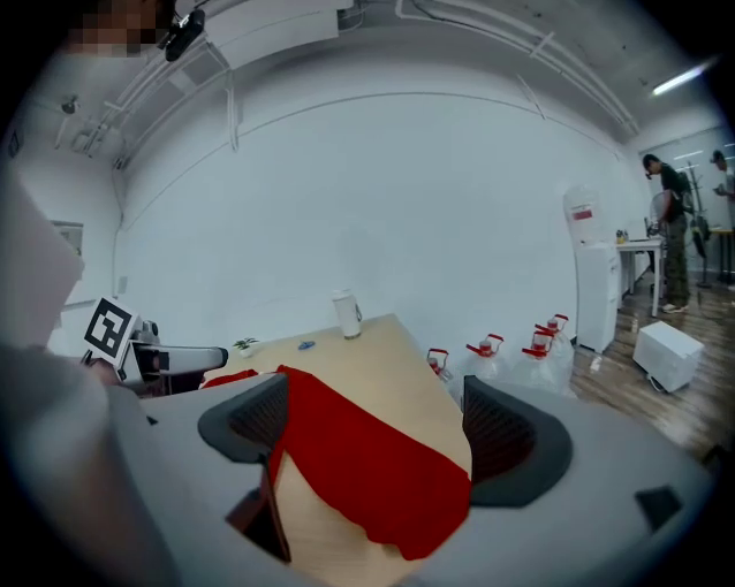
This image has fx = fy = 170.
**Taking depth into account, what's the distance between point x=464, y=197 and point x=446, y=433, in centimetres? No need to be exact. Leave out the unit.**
108

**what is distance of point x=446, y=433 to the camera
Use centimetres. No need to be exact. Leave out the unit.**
19

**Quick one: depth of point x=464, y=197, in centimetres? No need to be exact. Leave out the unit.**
84

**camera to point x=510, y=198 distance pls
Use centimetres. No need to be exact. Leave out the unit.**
84

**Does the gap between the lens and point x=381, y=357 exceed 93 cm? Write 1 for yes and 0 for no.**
0

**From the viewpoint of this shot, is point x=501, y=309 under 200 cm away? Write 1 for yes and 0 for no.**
1

